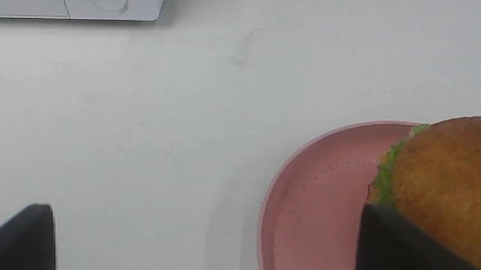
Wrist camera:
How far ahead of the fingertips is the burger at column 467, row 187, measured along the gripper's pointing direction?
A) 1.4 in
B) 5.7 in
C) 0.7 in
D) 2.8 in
B
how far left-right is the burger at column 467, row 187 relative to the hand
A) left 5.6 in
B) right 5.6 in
B
